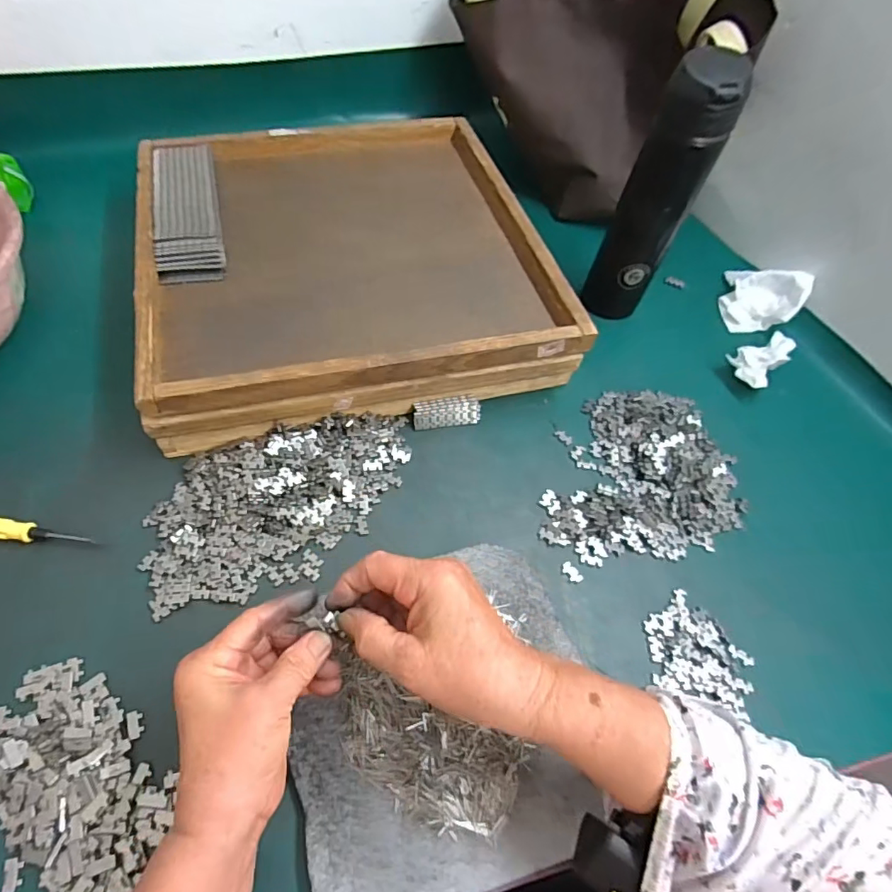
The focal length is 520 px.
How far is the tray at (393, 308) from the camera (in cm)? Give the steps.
Opposite edges: (133, 329), (596, 329)
Real size ≈ 50.2 cm
Size in pixels = 596 - 133 = 463 px
Depth = focal length * real size / size in pixels = 520 * 50.2 / 463 = 56.4 cm
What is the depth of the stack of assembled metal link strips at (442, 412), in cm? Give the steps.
Opposite edges: (411, 417), (481, 408)
Real size ≈ 6.8 cm
Size in pixels = sqrt((481 - 411)^2 + (417 - 408)^2) = 71 px
Depth = focal length * real size / size in pixels = 520 * 6.8 / 71 = 49.8 cm
